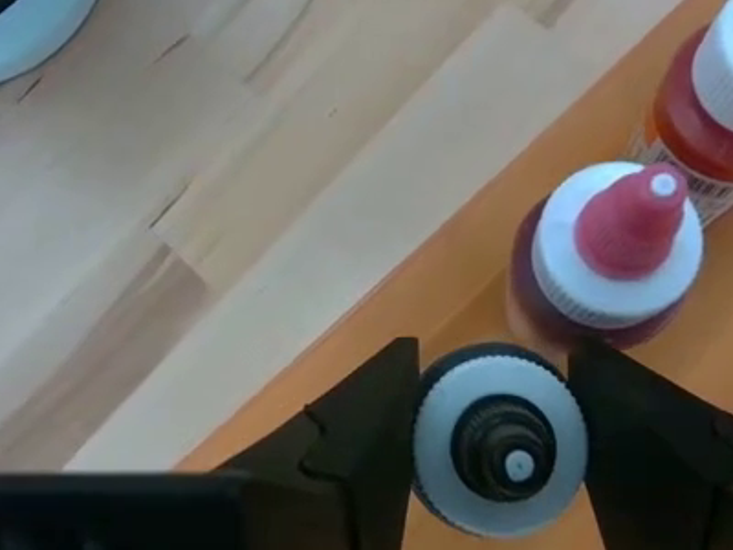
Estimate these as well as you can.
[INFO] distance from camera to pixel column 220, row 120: 22.6 cm
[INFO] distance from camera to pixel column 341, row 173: 21.1 cm
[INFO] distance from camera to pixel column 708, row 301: 17.5 cm
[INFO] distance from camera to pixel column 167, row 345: 21.2 cm
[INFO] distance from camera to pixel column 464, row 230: 19.7 cm
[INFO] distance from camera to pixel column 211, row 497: 3.7 cm
